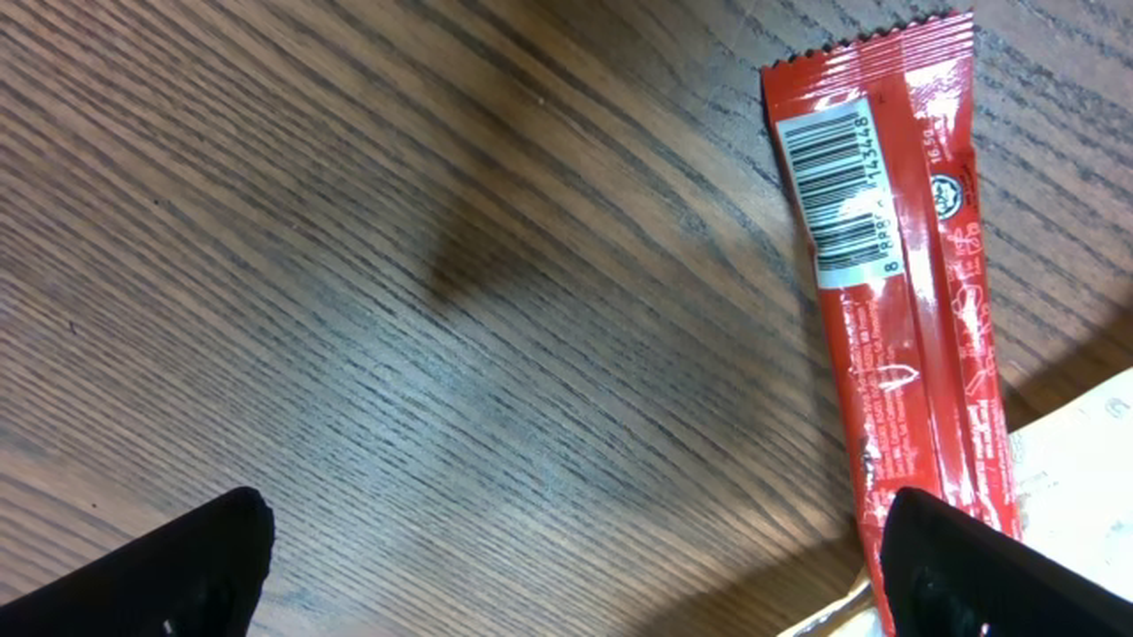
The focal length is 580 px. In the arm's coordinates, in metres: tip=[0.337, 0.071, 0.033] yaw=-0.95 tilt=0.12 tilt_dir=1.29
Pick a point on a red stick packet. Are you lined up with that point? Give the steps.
Red stick packet: pixel (868, 99)
Going straight down, the gripper lands at: (578, 401)
Error right in the image ≈ 0.050 m
Error up in the image ≈ 0.067 m
Image right, in the arm's axes = (cos(yaw), sin(yaw)) = (cos(-0.95), sin(-0.95)) = (0.582, -0.813)
Image up, in the arm's axes = (-sin(yaw), cos(yaw)) = (0.813, 0.582)
Move = error right × image right + error up × image up = 0.050 × (0.582, -0.813) + 0.067 × (0.813, 0.582) = (0.084, -0.002) m
New position = tip + move = (0.337, 0.071) + (0.084, -0.002) = (0.421, 0.069) m
Distance to move = √(0.084² + (-0.002)²) = 0.084 m
Lined up (within 0.02 m)? 0.084 ≥ 0.02, so no
